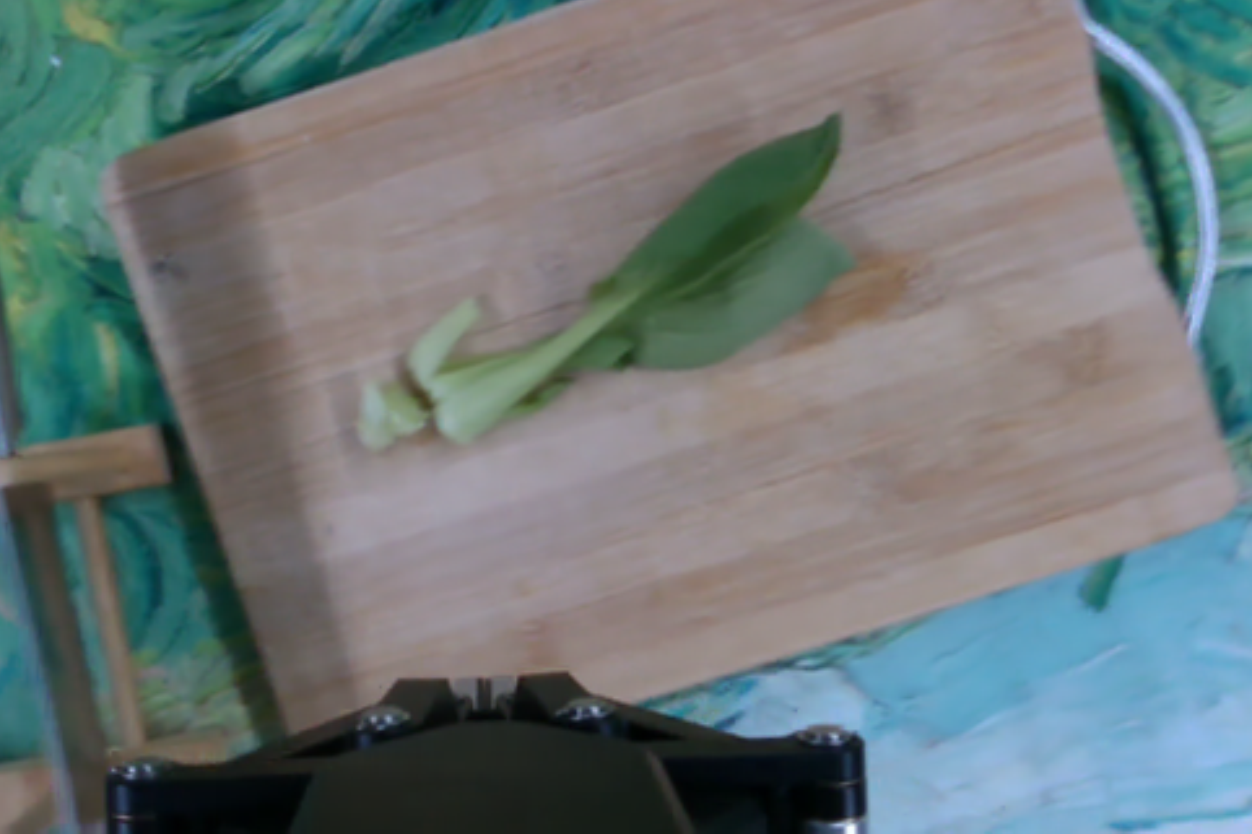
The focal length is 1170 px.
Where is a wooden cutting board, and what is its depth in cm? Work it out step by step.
Location: (957, 440)
Edge pixels: (210, 489), (1122, 185)
Size in the image = sqrt((1122 - 210)^2 + (489 - 185)^2) = 961 px
Physical size ≈ 33.2 cm
Distance = focal length * physical size / size in the image = 1170 * 33.2 / 961 = 40.4 cm
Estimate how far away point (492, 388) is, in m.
0.40
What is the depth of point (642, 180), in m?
0.41
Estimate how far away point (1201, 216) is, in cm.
41.0
